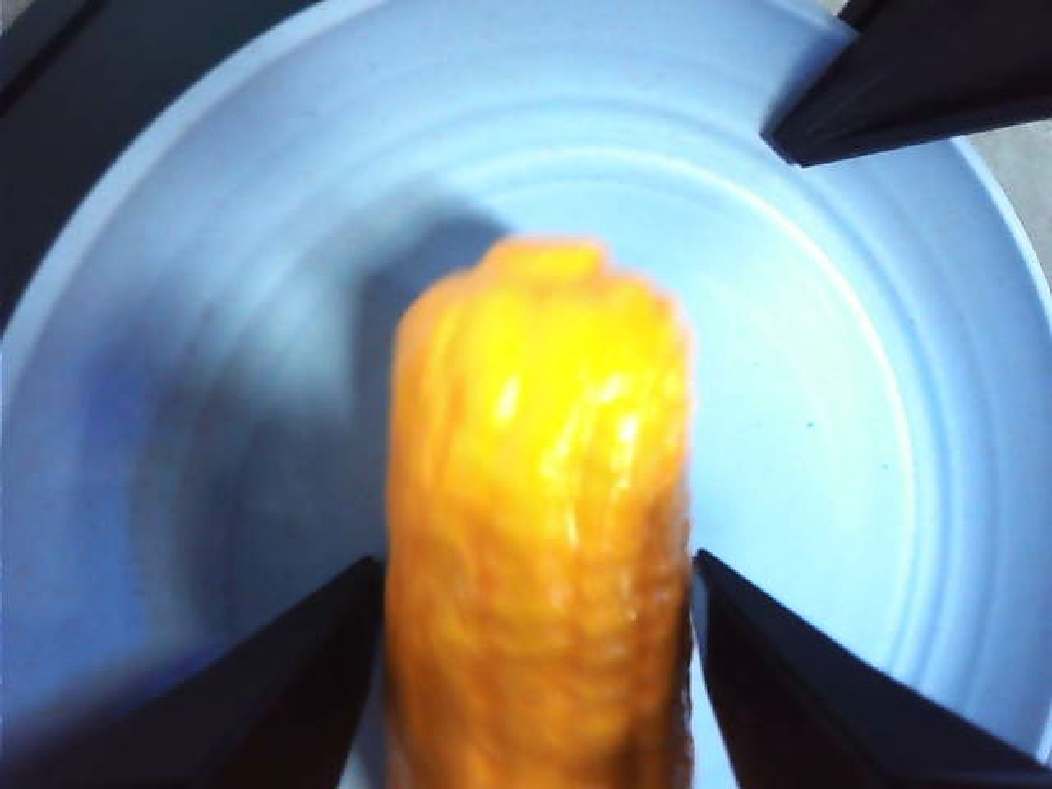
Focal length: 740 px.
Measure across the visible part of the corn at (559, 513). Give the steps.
Physical size ≈ 4.6 cm
Endpoints: (388, 513), (687, 513)
Size in the image = 687 - 388 = 299 px
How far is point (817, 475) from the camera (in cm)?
17.1
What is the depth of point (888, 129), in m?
0.148
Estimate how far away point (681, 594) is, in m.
0.112
